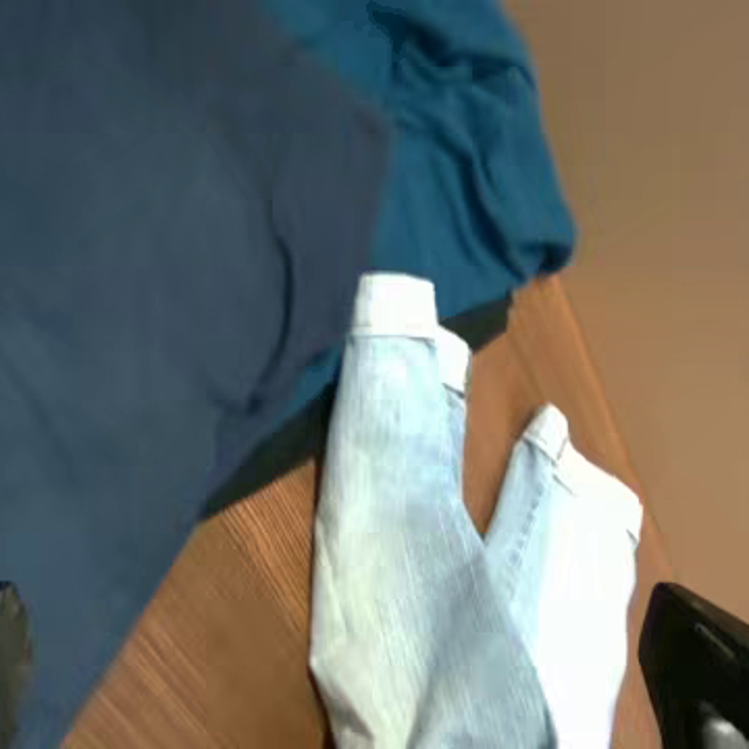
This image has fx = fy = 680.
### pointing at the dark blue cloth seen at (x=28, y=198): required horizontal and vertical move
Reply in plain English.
Move 11.4cm left and 2.2cm up to align with the dark blue cloth seen at (x=28, y=198).

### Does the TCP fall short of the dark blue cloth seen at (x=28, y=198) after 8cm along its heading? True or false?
True.

